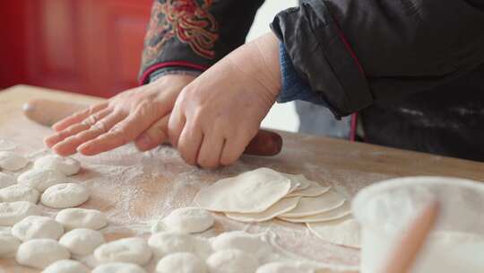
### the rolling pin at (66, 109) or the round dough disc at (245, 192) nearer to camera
The round dough disc.

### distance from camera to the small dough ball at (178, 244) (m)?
0.79 m.

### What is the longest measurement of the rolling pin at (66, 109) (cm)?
28 cm.

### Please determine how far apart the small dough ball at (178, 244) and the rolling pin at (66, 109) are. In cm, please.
33 cm.

